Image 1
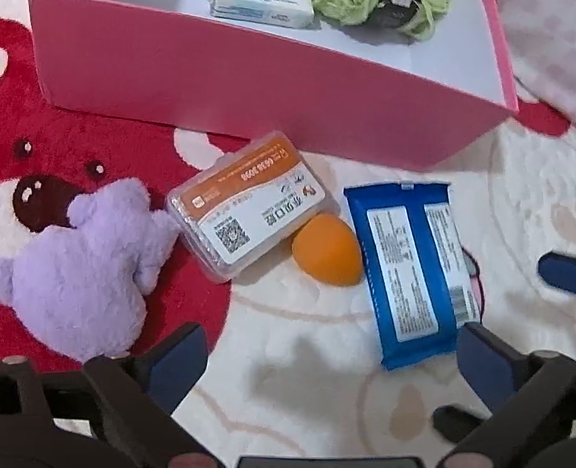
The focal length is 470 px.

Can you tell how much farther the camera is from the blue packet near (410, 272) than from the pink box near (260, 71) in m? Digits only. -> 0.068
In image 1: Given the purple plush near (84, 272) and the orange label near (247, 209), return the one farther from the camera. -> orange label
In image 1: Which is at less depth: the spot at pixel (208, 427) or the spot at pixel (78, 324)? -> spot at pixel (78, 324)
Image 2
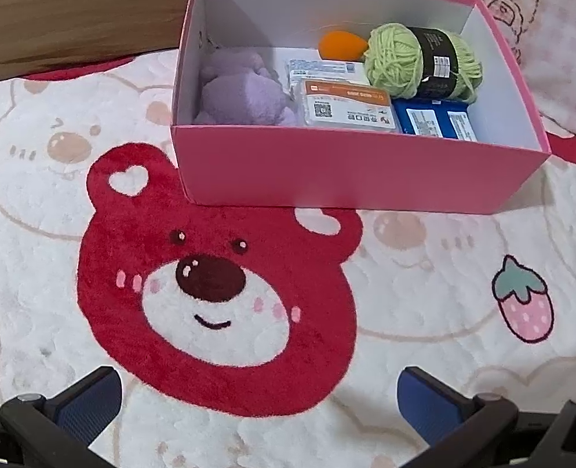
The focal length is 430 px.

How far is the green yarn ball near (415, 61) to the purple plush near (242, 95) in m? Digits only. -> 0.162
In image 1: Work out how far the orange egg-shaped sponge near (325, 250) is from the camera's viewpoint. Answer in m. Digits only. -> 0.279
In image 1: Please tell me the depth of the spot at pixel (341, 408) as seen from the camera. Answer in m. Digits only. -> 0.273
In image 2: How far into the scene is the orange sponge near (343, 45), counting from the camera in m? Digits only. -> 0.405
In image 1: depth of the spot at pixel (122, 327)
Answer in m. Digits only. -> 0.225
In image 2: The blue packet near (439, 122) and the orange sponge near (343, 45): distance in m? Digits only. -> 0.121
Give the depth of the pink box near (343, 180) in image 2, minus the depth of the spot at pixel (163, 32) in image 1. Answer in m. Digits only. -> 0.123
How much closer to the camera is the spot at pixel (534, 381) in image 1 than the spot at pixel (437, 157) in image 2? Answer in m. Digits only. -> 0.213
